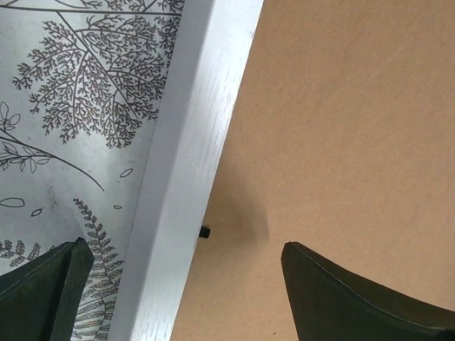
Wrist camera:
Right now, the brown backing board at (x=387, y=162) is 11.4 centimeters from the gripper tips.
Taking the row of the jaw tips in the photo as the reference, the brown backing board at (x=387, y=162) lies above it.
